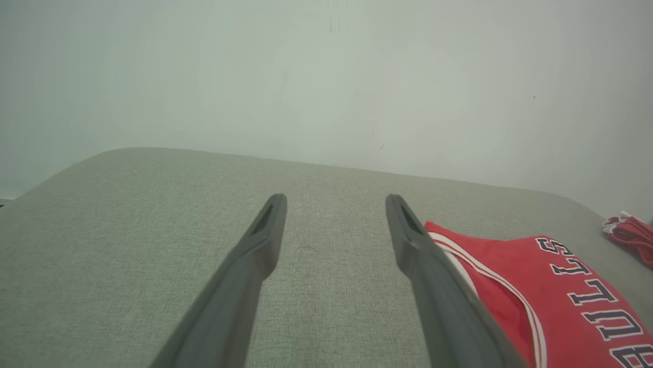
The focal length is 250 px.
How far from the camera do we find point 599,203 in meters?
0.867

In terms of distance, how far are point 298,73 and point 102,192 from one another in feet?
1.444

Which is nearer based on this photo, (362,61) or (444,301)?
(444,301)

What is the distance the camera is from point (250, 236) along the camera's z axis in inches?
3.34

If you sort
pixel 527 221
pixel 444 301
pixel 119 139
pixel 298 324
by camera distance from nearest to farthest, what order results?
pixel 444 301
pixel 298 324
pixel 527 221
pixel 119 139

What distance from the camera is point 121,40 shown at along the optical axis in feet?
1.619

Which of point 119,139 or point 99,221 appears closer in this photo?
point 99,221

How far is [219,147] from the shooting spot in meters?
0.628

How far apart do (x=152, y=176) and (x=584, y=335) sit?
0.523 m

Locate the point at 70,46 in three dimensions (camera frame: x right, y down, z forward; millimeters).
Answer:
(-552, -318, 484)

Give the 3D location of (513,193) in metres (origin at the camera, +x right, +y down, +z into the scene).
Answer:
(0.399, -0.005, 0.526)

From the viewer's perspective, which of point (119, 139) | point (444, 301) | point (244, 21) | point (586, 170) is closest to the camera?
point (444, 301)

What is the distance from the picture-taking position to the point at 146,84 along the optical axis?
54.0 cm

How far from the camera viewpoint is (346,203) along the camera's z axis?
1.146 ft

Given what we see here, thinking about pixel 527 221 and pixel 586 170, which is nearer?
pixel 527 221

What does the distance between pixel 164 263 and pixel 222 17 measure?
0.517 meters

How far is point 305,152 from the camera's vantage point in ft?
2.157

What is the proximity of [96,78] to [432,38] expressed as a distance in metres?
0.765

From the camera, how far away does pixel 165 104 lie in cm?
56.4

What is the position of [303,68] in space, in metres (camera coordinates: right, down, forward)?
(-0.056, -0.291, 0.561)

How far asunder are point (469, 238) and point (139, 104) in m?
0.714

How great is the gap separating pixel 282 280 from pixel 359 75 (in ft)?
1.701

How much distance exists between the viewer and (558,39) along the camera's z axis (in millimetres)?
580
